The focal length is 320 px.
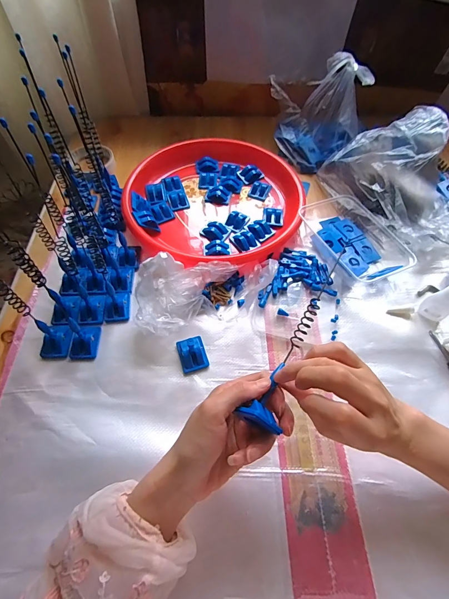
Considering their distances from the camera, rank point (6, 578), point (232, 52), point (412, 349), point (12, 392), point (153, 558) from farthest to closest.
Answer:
point (232, 52), point (412, 349), point (12, 392), point (6, 578), point (153, 558)

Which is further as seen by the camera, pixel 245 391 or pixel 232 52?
pixel 232 52

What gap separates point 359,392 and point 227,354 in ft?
0.697

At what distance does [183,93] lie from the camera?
720 mm

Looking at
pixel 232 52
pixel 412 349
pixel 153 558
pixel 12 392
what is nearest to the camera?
pixel 153 558

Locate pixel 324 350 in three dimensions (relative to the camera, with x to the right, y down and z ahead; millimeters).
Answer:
(83, 43, 267)

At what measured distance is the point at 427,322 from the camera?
0.459 m

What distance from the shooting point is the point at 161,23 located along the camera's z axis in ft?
2.034

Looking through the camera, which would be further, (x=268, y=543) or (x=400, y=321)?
(x=400, y=321)

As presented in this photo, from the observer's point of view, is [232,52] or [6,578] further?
[232,52]

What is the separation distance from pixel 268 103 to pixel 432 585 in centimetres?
83.0

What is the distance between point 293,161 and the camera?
2.069ft

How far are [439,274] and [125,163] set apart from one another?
1.966ft

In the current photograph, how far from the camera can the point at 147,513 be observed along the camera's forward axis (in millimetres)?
259

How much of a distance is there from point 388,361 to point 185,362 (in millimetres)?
263

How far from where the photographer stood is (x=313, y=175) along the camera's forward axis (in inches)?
24.61

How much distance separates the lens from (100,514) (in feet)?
0.834

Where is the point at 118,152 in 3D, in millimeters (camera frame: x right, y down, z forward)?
(-219, -302, 658)

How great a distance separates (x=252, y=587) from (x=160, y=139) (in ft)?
2.417

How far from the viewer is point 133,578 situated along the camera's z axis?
9.02 inches

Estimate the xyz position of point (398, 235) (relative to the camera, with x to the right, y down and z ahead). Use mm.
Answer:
(272, -100, 500)

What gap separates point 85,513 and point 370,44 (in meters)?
0.877

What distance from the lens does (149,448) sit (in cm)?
35.7
